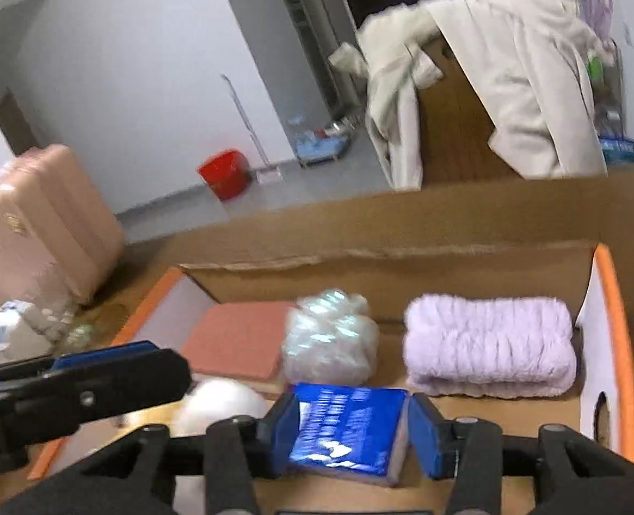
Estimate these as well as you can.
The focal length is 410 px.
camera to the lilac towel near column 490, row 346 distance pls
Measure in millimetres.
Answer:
194 millimetres.
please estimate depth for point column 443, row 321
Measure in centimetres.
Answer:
21.6 centimetres.
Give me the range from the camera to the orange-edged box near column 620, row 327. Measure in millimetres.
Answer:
138 millimetres.
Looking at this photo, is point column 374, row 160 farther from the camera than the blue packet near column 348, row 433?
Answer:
Yes.
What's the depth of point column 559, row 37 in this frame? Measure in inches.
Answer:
23.8 inches.
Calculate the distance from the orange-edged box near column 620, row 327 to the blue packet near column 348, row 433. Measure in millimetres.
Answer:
146 millimetres.
